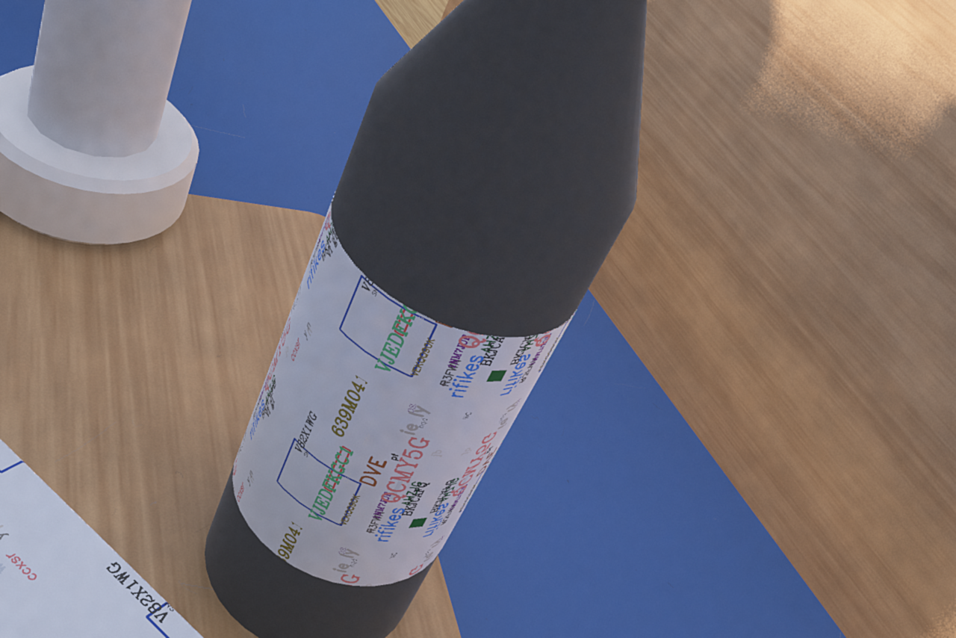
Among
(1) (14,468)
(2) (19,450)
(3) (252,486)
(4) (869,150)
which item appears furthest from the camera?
(4) (869,150)

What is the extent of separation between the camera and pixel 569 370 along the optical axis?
574 mm

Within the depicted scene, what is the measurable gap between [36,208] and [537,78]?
0.288 meters

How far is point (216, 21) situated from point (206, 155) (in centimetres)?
14.2

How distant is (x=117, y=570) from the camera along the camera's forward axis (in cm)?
32.5

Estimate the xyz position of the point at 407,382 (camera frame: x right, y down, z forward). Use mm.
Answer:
(-19, 17, 320)

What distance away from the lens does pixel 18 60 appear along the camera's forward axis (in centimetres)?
59.4

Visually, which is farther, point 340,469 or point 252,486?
point 252,486

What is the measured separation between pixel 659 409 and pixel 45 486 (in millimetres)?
320

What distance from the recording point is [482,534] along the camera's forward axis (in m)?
0.471

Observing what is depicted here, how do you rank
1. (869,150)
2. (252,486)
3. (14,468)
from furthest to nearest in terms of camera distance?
(869,150) → (252,486) → (14,468)

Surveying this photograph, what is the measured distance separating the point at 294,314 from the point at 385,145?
0.072 m

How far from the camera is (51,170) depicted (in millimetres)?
481

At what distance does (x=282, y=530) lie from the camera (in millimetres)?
366

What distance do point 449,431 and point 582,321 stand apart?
0.283 metres

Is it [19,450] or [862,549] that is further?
[862,549]

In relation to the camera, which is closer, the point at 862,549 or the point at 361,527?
the point at 361,527

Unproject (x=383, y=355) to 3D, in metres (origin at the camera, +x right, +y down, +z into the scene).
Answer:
(-0.025, 0.010, 0.318)

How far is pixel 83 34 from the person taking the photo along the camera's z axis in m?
0.462

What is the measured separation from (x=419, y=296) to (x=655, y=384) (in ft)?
1.008

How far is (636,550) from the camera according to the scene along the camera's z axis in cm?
49.7

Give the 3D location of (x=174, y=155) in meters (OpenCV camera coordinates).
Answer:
(-0.132, -0.072, 0.518)

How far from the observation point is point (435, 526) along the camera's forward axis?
369 mm
